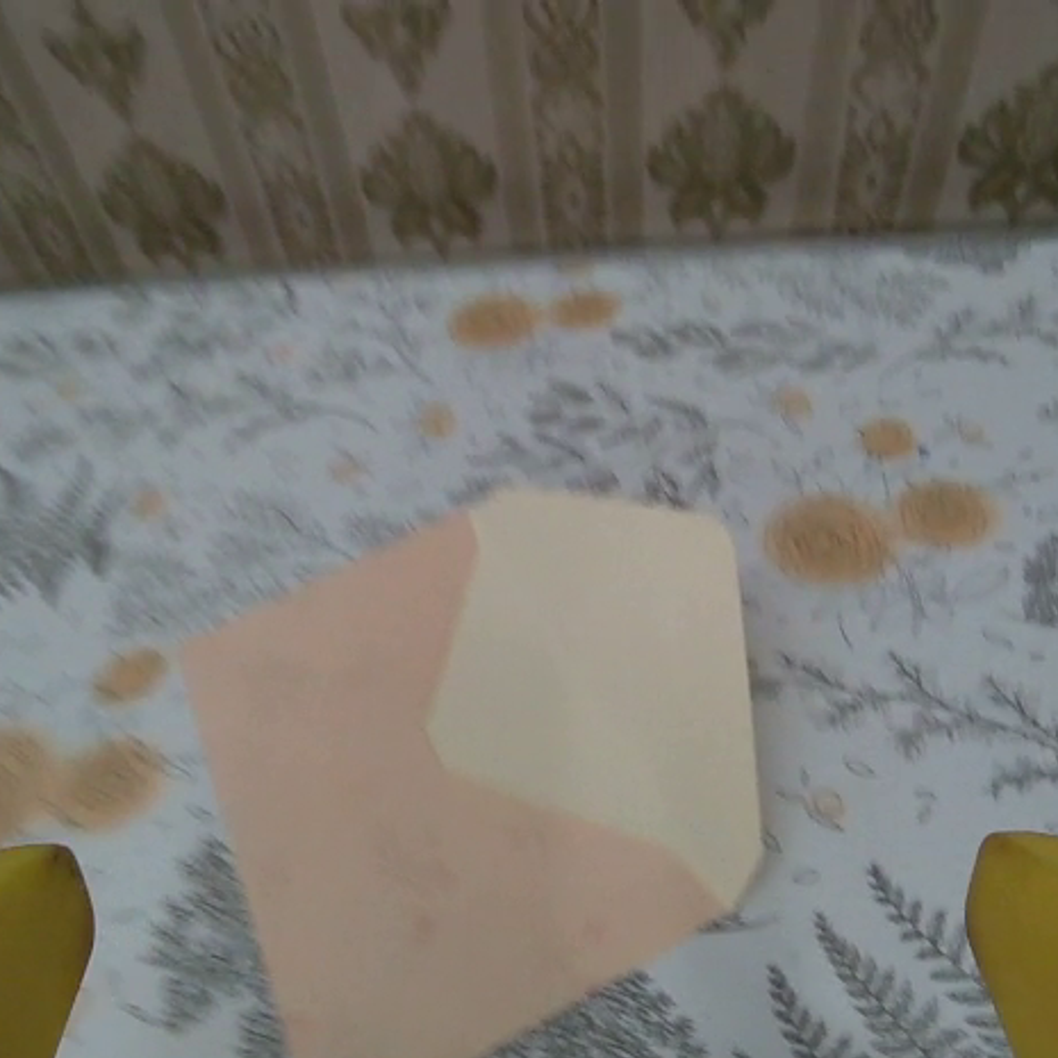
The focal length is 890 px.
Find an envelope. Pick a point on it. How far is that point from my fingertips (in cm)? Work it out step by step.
Where the fingertips would meet: pixel (529, 883), depth ≈ 9.3 cm
Envelope: pixel (399, 840), depth ≈ 24.7 cm
Ahead = object depth − fingertip depth = 24.7 − 9.3 = 15.4 cm
Right of the fingertips ≈ -3.4 cm
Down from the fingertips ≈ 4.6 cm
Distance = √(ahead² + right² + down²) = √(15.4² + (-3.4)² + 4.6²) = 16.4 cm
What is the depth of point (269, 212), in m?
0.459
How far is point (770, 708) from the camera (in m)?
0.260
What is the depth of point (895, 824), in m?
0.234
